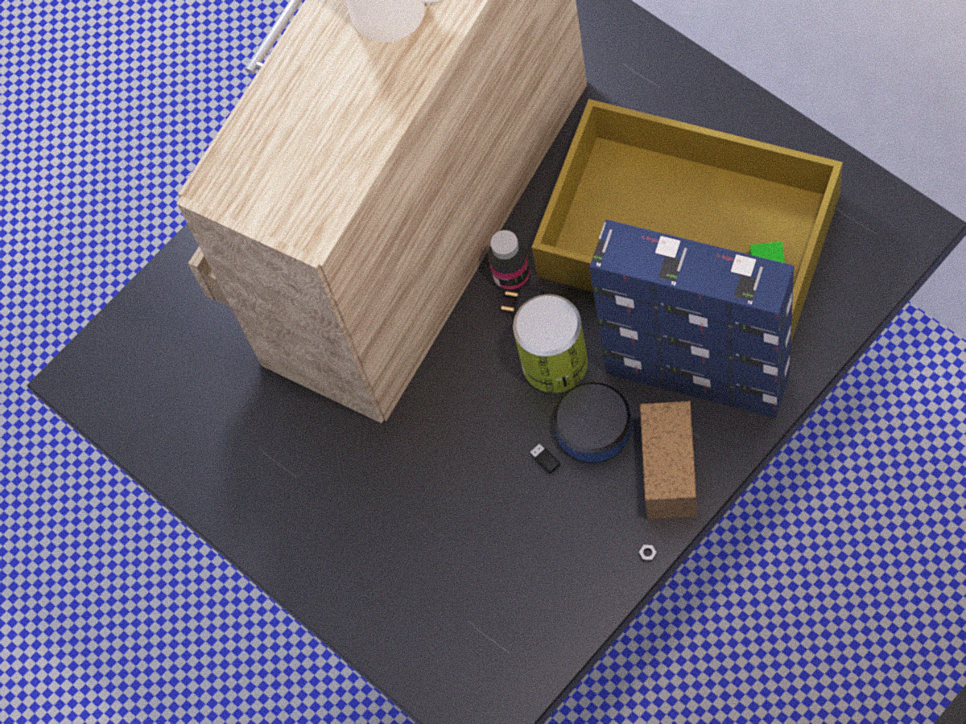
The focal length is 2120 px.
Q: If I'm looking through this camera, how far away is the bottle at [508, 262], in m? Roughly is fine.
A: 2.4
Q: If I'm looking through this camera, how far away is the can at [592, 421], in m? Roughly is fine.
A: 2.3
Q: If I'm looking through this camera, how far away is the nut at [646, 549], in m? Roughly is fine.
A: 2.3
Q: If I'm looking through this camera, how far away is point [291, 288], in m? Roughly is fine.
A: 2.1
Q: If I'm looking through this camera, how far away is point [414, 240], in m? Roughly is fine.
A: 2.2
